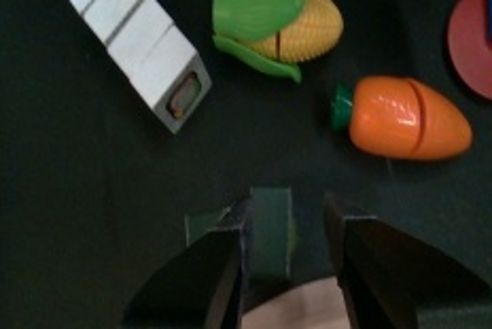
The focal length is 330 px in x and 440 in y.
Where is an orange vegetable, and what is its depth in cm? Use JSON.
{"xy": [397, 117], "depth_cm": 18.4}
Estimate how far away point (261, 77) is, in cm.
22.3
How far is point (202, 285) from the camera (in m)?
0.08
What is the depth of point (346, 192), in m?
0.21
